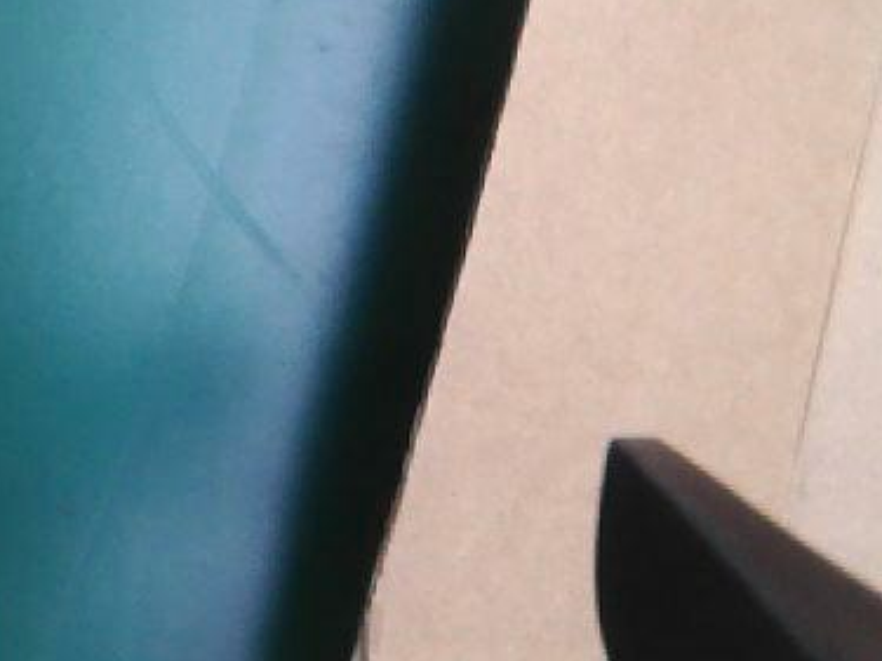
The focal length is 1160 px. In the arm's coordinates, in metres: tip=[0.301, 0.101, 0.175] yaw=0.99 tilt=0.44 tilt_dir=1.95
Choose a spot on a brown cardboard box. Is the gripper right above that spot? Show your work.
Brown cardboard box: at (756, 241)
Going straight down, the gripper lands at: (142, 402)
Error right in the image ≈ 0.128 m
Error up in the image ≈ 0.025 m
Image right, in the arm's axes = (cos(yaw), sin(yaw)) = (cos(0.99), sin(0.99)) = (0.549, 0.836)
Image up, in the arm's axes = (-sin(yaw), cos(yaw)) = (-0.836, 0.549)
Move = error right * image right + error up * image up = 0.128 * (0.549, 0.836) + 0.025 * (-0.836, 0.549) = (0.049, 0.121) m
Target = tip + move = (0.301, 0.101) + (0.049, 0.121) = (0.350, 0.222) m
Length of the move = sqrt(0.049^2 + 0.121^2) = 0.131 m
Lined up (within 0.02 m)? 0.131 >= 0.02, so no
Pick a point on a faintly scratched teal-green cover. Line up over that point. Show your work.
Faintly scratched teal-green cover: at (17, 88)
Going straight down, the gripper lands at: (142, 402)
Error right in the image ≈ -0.021 m
Error up in the image ≈ 0.058 m
Image right, in the arm's axes = (cos(yaw), sin(yaw)) = (cos(0.99), sin(0.99)) = (0.549, 0.836)
Image up, in the arm's axes = (-sin(yaw), cos(yaw)) = (-0.836, 0.549)
Move = error right * image right + error up * image up = -0.021 * (0.549, 0.836) + 0.058 * (-0.836, 0.549) = (-0.060, 0.014) m
Target = tip + move = (0.301, 0.101) + (-0.060, 0.014) = (0.241, 0.115) m
Length of the move = sqrt((-0.060)^2 + 0.014^2) = 0.062 m
Already lined up (within 0.02 m)? 0.062 >= 0.02, so no
